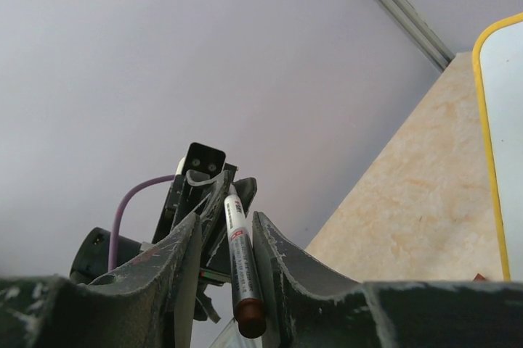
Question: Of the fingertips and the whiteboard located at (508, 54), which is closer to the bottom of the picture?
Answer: The fingertips.

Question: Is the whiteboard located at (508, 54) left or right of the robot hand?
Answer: Right.

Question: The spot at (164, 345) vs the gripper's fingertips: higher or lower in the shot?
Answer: Lower.

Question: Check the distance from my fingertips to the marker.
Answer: 54 millimetres.

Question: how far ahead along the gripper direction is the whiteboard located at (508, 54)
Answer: 148 millimetres.

